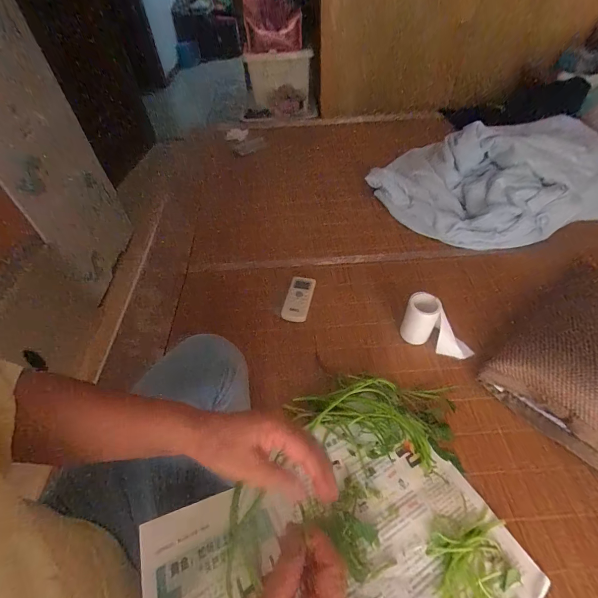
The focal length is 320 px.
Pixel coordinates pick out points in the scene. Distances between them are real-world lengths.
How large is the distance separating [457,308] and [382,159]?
78.9 cm

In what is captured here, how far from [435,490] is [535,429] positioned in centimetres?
21.7

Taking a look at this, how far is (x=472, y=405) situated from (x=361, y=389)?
206mm

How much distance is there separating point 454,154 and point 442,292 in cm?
63.5

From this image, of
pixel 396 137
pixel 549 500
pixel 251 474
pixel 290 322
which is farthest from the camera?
pixel 396 137

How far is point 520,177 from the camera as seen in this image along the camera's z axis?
0.975 meters

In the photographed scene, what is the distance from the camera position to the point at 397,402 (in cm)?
54.8

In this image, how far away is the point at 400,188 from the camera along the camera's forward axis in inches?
40.58

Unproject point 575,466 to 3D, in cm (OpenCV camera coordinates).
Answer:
(44.0, 26.6, 51.5)

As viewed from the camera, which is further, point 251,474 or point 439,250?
point 439,250

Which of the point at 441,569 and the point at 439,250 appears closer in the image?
the point at 441,569

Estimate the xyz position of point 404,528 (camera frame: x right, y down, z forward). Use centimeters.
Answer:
(15.0, 32.6, 46.1)

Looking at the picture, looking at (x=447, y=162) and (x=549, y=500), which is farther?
(x=447, y=162)

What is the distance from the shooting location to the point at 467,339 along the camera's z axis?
2.558ft

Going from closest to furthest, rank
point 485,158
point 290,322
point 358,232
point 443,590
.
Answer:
point 443,590 < point 290,322 < point 358,232 < point 485,158

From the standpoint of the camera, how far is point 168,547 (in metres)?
0.331

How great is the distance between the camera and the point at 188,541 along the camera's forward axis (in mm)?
352

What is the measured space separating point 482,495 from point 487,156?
1.081 metres

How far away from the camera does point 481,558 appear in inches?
16.82

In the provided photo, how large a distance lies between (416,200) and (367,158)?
0.383 metres

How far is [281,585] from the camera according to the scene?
246 millimetres

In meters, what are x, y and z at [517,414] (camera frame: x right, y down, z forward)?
(0.384, 0.203, 0.569)

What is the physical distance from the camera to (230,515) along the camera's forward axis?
0.407 m
